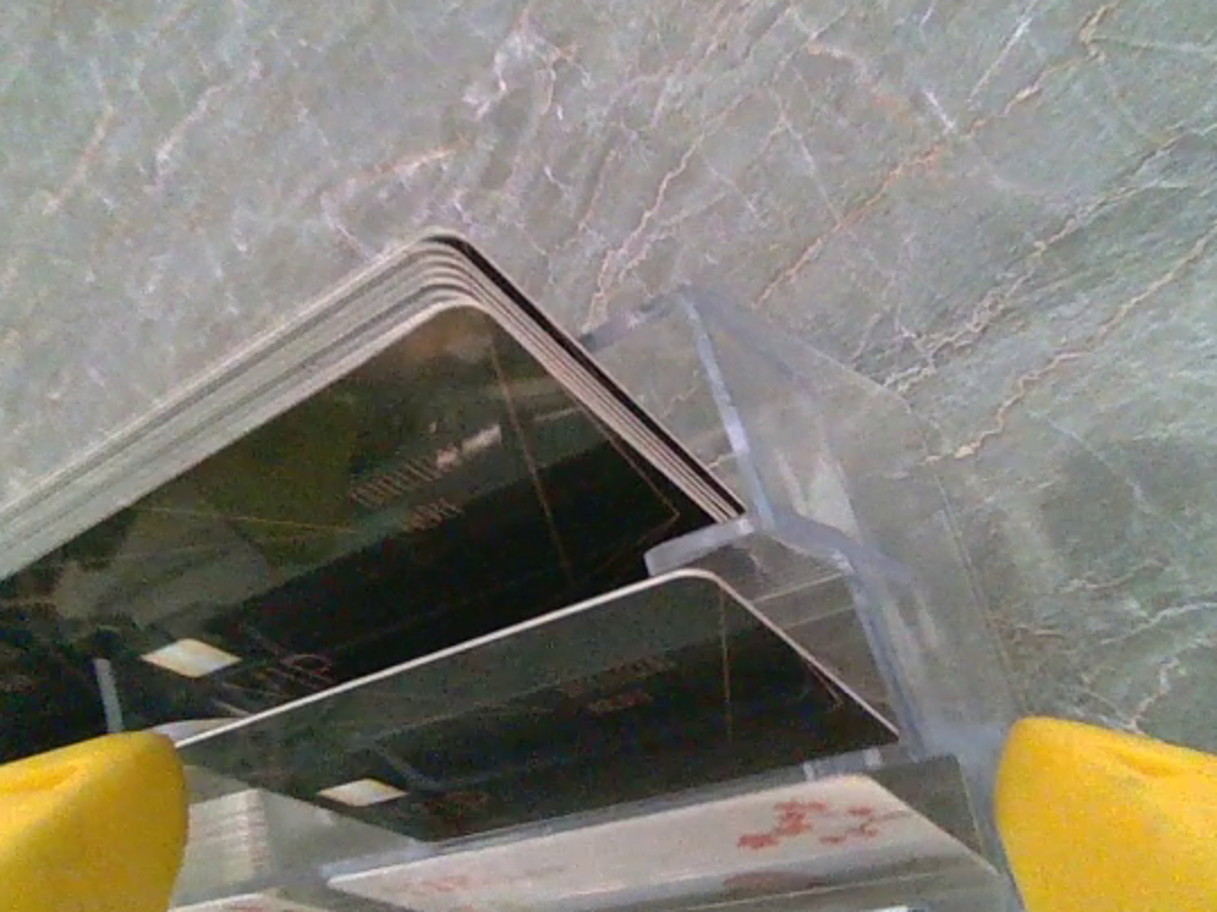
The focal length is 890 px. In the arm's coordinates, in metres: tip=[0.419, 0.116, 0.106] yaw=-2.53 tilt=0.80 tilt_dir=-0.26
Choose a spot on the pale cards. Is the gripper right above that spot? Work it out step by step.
Pale cards: pixel (755, 836)
Going straight down, the gripper lands at: (651, 739)
Error right in the picture ≈ 0.007 m
Error up in the picture ≈ -0.014 m
Picture right, in the arm's axes = (cos(yaw), sin(yaw)) = (cos(-2.53), sin(-2.53)) = (-0.819, -0.574)
Picture up, in the arm's axes = (-sin(yaw), cos(yaw)) = (0.574, -0.819)
Move = error right × picture right + error up × picture up = 0.007 × (-0.819, -0.574) + (-0.014) × (0.574, -0.819) = (-0.014, 0.007) m
Goal = tip + move = (0.419, 0.116) + (-0.014, 0.007) = (0.405, 0.123) m
Length of the move = √((-0.014)² + 0.007²) = 0.016 m
Lined up (within 0.02 m)? 0.016 < 0.02, so yes
